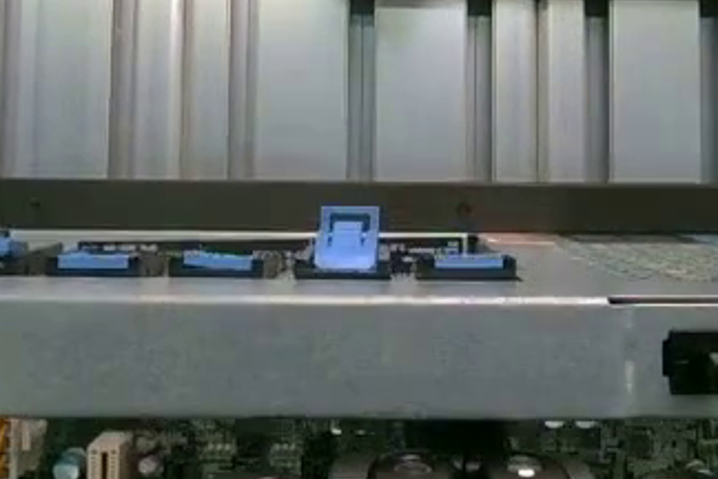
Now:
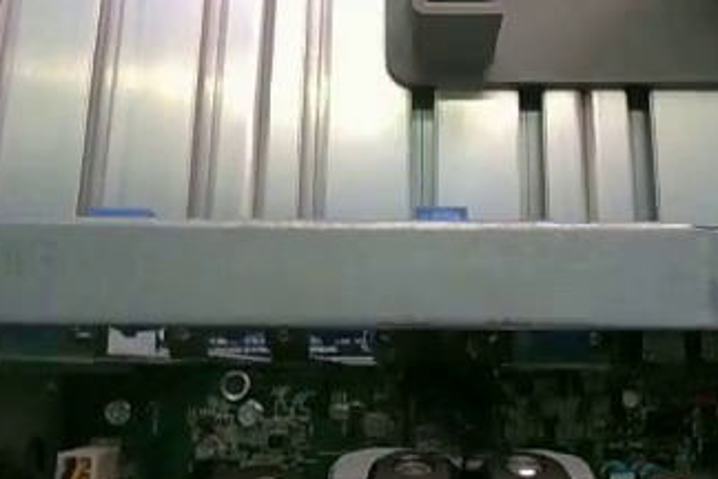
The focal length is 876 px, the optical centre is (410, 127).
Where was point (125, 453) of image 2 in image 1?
hidden
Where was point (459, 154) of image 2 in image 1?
[400, 65]
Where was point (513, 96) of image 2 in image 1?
[460, 2]
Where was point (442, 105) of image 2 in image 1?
[382, 11]
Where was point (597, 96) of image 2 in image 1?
[552, 2]
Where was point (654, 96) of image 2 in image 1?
[615, 2]
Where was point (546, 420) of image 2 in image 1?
hidden
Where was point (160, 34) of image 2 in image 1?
out of view
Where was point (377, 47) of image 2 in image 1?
out of view
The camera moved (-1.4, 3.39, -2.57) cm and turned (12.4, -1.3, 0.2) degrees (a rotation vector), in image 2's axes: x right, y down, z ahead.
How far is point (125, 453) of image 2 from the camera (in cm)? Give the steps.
Same point in image 1: hidden, so can't triangulate
Depth: about 26.9 cm
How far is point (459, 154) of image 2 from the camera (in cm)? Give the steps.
Same point in image 1: (400, 65)
Lens distortion: small
Without the rotation = (400, 65) rotated by (-12.4, 1.3, -0.2) degrees = (420, 256)
Parallax in y = 256 - 154 = 102 px
Pixels from centre = 256 - 127 = 129 px
Depth = (focal length * move down - pixels from centre * move ahead) / parallax = (876 * 3.39 - 129 * (-2.57)) / 102 = (2969.64 - (-331.53)) / 102 = 3301.17 / 102 = 32.4 cm
